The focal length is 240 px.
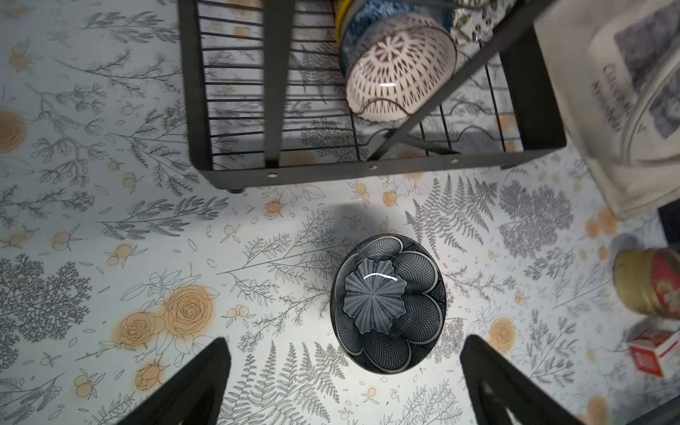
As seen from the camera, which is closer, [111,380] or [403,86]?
[111,380]

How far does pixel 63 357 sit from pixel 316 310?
0.209 meters

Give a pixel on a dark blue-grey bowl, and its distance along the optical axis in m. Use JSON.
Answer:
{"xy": [386, 305], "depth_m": 0.258}

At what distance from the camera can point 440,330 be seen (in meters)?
0.225

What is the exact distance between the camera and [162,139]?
0.240 metres

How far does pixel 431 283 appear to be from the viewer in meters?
0.241

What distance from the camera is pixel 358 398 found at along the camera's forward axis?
0.820ft

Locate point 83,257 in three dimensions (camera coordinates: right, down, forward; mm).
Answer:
(-228, 38, 209)

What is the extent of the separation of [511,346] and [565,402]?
107mm

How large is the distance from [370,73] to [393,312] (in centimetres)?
25.3

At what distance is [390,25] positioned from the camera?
0.648ft

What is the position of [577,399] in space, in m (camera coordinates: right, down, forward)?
(0.315, 0.238, 0.321)

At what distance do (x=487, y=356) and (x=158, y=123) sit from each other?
31.3 cm

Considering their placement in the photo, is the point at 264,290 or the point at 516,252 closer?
the point at 264,290

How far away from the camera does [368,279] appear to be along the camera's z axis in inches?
10.22

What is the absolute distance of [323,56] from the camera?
30.2 centimetres

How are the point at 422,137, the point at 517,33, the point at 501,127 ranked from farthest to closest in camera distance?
the point at 501,127 → the point at 422,137 → the point at 517,33

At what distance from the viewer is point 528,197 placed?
0.357 metres
